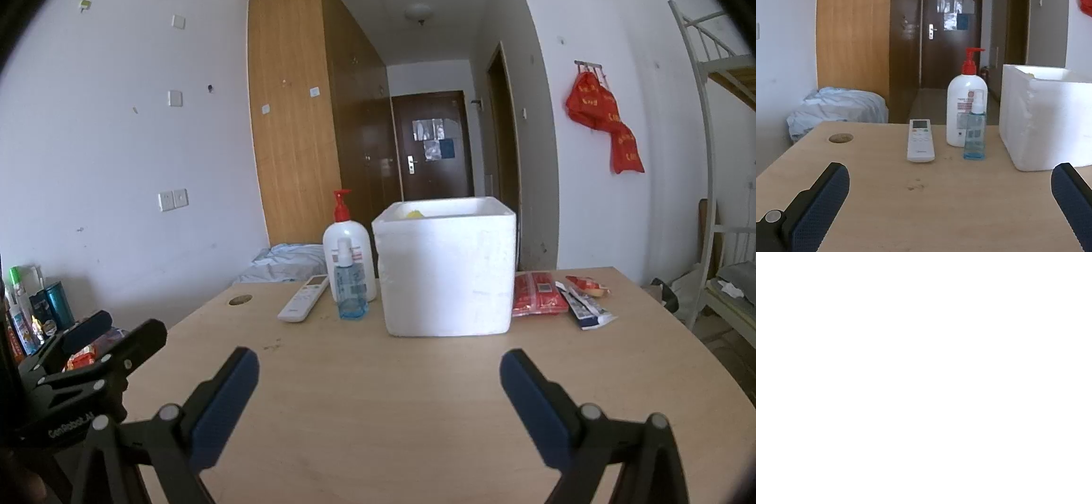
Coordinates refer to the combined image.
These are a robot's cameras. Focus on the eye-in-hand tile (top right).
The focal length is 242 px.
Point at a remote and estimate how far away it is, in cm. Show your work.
Location: (921, 144)
Opposite edges: (907, 141), (933, 141)
Size in pixels = 933 - 907 = 26 px
Actual size ~ 5.0 cm
Depth = focal length * actual size / size in pixels = 242 * 5.0 / 26 = 46.5 cm
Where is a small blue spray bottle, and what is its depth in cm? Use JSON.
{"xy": [974, 132], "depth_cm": 42.9}
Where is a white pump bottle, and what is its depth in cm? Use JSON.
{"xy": [966, 105], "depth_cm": 46.1}
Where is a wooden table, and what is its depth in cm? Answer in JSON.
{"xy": [940, 217], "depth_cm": 28.3}
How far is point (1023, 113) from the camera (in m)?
0.380
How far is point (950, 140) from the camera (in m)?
0.486
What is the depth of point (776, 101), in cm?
114.7
